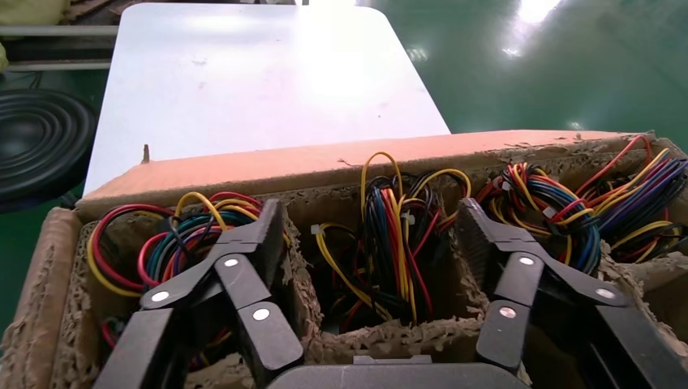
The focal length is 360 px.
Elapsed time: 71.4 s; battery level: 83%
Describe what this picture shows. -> A two-fingered gripper reaches over a divided cardboard box holding bundles of colourful wires, with a white surface and a green floor behind it.
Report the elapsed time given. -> The elapsed time is 71.4 s.
Which is closer to the camera if you compare point (444, 218) and the point at (389, 235)? -> The point at (389, 235)
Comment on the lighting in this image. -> Bright, with overexposed glare at the top
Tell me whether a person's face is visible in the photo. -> No, no face is visible.
